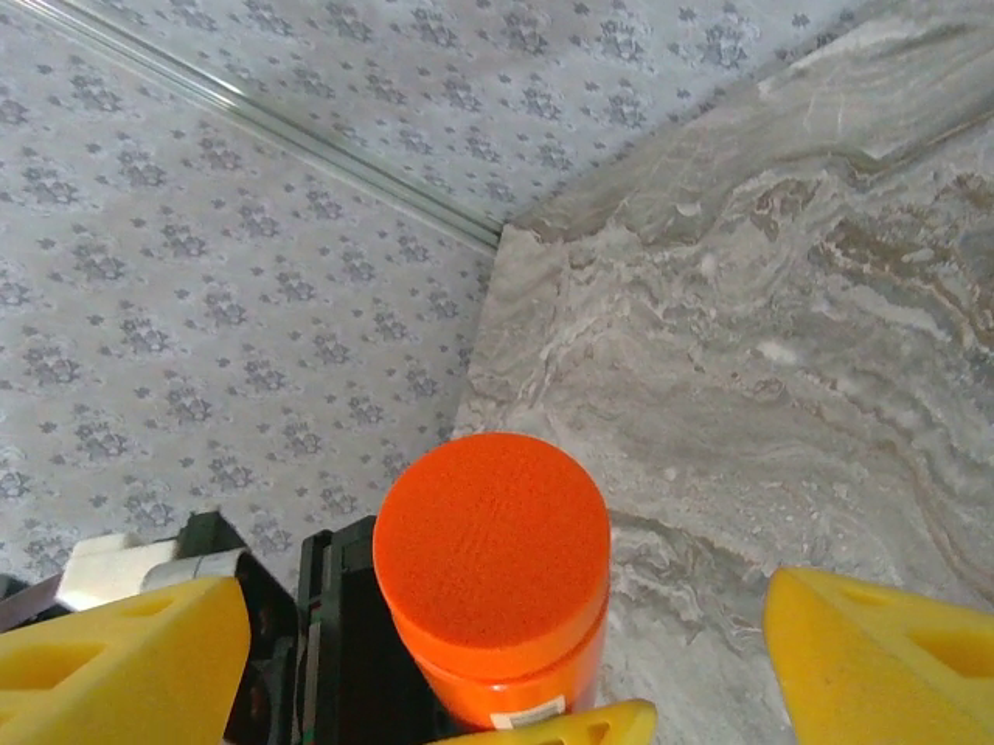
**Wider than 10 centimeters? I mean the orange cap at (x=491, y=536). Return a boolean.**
False

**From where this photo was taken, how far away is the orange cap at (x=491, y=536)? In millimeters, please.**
123 millimeters.

